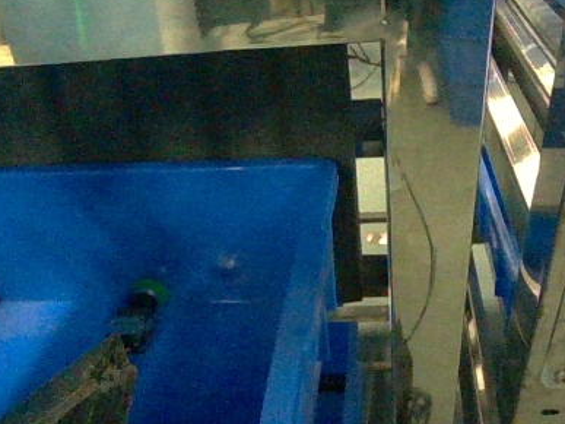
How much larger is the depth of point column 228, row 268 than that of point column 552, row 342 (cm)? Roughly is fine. Something like 26 cm.
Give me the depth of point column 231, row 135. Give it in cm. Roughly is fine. About 54 cm.
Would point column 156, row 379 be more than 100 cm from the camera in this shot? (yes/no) no
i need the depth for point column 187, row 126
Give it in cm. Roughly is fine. Roughly 55 cm.
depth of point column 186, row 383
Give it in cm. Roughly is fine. Around 55 cm.
